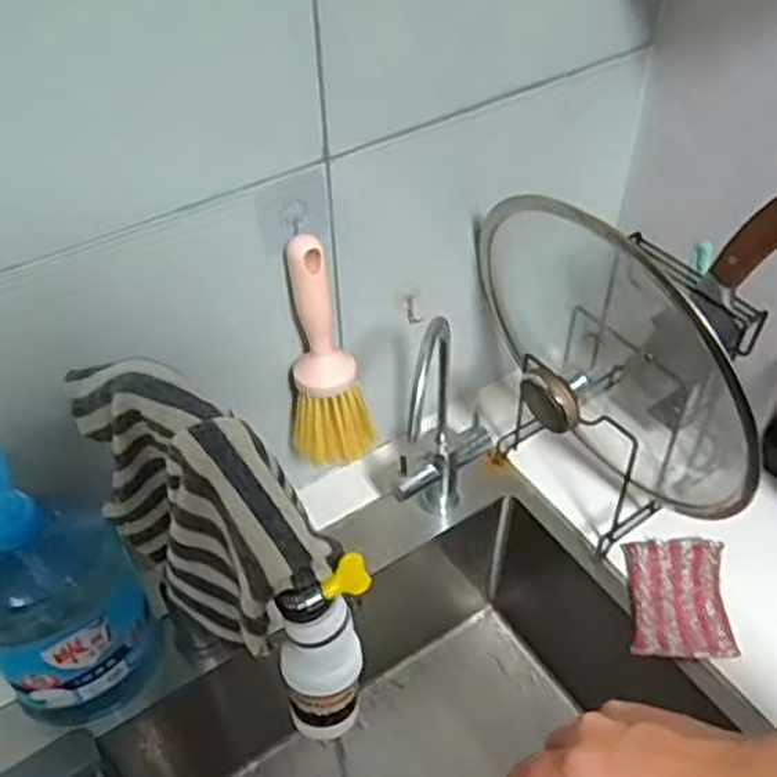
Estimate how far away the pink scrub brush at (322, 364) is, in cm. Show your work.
Edges: (289, 240), (351, 462)
Real size parallel to the image plane ≈ 18.6 cm
Apparent size = √((351 - 289)² + (462 - 240)²) = 230 px
Focal length ≈ 810 px
Depth = focal length · real size / apparent size = 810 · 18.6 / 230 = 65.5 cm
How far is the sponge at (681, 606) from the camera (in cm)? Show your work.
Edges: (681, 538), (681, 659)
Real size parallel to the image plane ≈ 10.6 cm
Apparent size = 659 - 538 = 121 px
Depth = focal length · real size / apparent size = 810 · 10.6 / 121 = 71.0 cm
